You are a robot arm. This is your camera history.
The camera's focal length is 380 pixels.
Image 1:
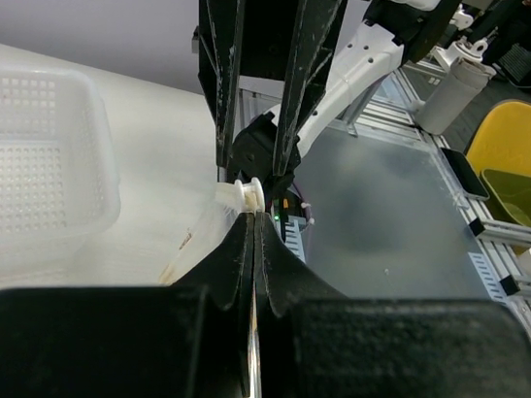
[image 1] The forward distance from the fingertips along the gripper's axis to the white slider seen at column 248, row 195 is 1.0 centimetres.
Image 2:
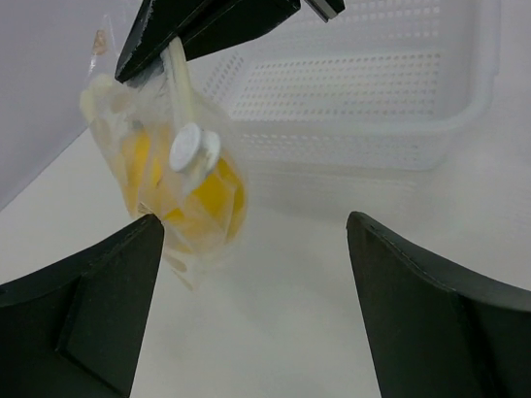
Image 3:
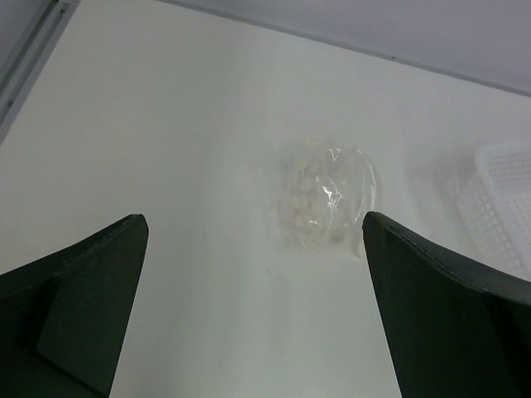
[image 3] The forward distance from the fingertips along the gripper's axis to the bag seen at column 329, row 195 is 23.5 centimetres.
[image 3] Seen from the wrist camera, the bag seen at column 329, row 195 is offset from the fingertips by 10.4 centimetres right.
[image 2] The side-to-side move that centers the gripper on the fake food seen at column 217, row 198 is 1.7 centimetres left.
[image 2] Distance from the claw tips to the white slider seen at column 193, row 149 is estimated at 4.3 centimetres.
